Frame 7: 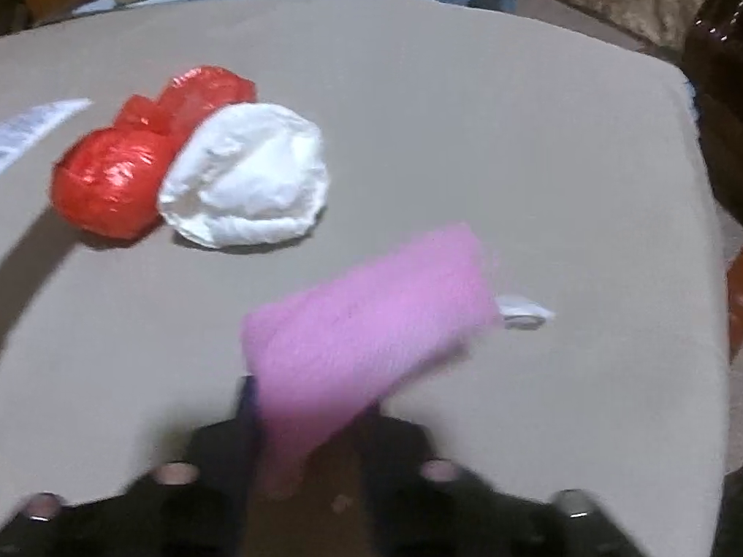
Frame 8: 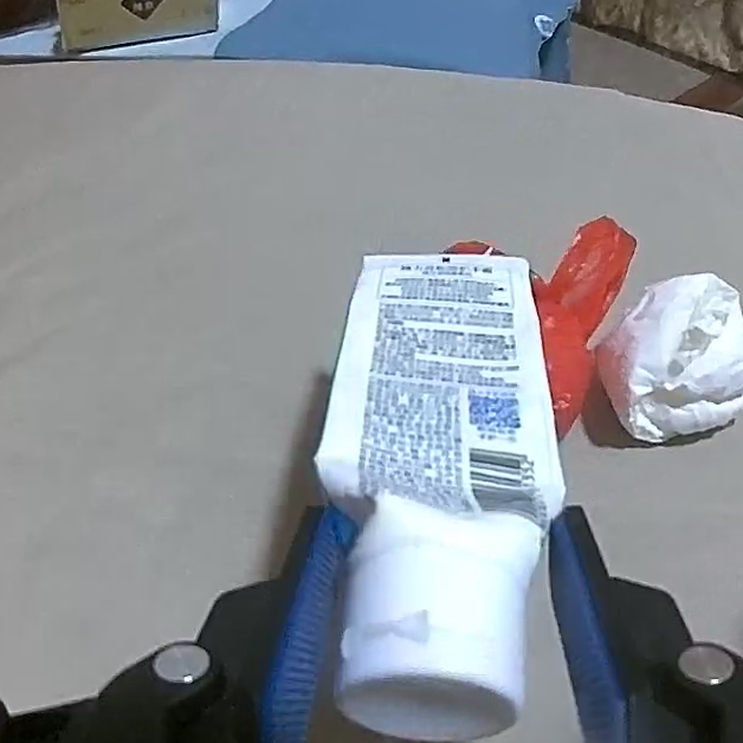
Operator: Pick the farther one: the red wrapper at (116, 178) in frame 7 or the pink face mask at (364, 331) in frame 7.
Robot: The red wrapper
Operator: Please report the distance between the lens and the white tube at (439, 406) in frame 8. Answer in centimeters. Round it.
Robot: 14 cm
